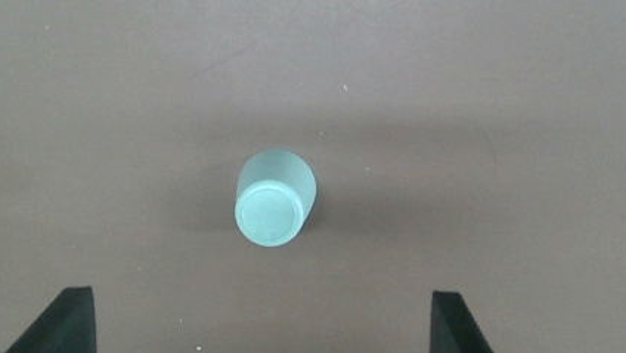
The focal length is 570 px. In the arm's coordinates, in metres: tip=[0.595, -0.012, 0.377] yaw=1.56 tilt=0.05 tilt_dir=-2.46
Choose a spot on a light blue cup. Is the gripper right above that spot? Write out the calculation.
Light blue cup: pixel (278, 182)
Going straight down, the gripper lands at: (305, 130)
Offset right in the image ≈ -0.020 m
Offset up in the image ≈ -0.031 m
Image right, in the arm's axes = (cos(yaw), sin(yaw)) = (cos(1.56), sin(1.56)) = (0.011, 1.000)
Image up, in the arm's axes = (-sin(yaw), cos(yaw)) = (-1.000, 0.011)
Move = offset right × image right + offset up × image up = -0.020 × (0.011, 1.000) + (-0.031) × (-1.000, 0.011) = (0.031, -0.020) m
Goal = tip + move = (0.595, -0.012) + (0.031, -0.020) = (0.626, -0.032) m
Length of the move = √(0.031² + (-0.020)²) = 0.037 m
Lined up (within 0.02 m)? 0.037 ≥ 0.02, so no
